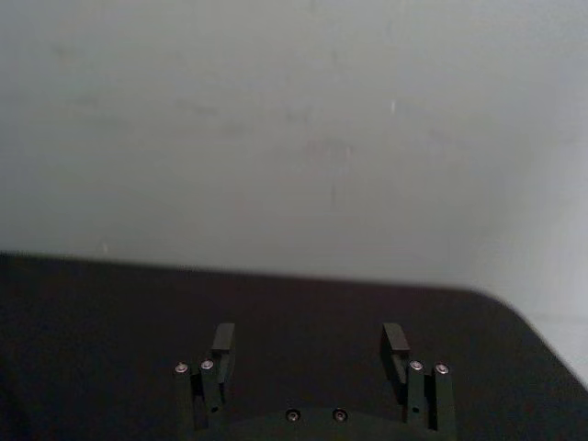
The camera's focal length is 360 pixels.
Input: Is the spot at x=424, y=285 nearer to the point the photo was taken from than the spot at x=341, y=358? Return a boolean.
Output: False
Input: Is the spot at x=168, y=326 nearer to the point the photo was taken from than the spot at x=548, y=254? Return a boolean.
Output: True
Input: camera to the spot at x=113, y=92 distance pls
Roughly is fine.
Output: Around 34 cm.
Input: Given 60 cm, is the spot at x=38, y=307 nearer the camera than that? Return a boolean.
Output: True
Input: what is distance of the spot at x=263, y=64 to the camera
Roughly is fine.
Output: 33 cm, roughly.
